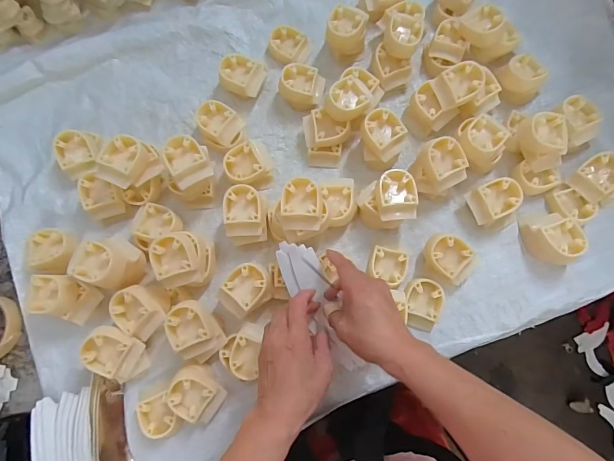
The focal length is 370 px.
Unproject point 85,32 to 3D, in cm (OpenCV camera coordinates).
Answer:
(-35.1, -31.4, 59.3)

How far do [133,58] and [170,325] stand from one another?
0.399 metres

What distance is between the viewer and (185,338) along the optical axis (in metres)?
0.432

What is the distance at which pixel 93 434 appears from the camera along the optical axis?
43.2 cm

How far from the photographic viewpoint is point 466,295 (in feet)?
1.584

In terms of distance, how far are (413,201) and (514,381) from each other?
3.178 ft

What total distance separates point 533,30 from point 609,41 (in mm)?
100

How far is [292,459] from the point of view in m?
0.673

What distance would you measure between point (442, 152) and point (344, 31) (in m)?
0.214

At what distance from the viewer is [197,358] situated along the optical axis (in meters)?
0.458

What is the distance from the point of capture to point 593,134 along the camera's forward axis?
19.52 inches

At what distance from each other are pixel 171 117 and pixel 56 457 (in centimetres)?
44.6

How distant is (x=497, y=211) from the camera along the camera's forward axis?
465mm

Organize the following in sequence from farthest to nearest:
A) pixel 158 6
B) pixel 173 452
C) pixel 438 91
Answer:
pixel 158 6
pixel 438 91
pixel 173 452

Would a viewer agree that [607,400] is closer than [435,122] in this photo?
No

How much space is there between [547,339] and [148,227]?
3.908 ft

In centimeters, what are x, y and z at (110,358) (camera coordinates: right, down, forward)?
(-22.8, 14.9, 43.5)

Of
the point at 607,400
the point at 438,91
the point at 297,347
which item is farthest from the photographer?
the point at 607,400

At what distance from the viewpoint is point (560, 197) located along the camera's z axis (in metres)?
0.487

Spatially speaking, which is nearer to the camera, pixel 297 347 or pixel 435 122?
pixel 297 347

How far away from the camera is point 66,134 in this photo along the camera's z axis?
508 mm

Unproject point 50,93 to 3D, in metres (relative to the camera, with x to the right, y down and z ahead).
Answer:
(-0.376, -0.200, 0.549)

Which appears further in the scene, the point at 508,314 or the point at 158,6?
the point at 158,6
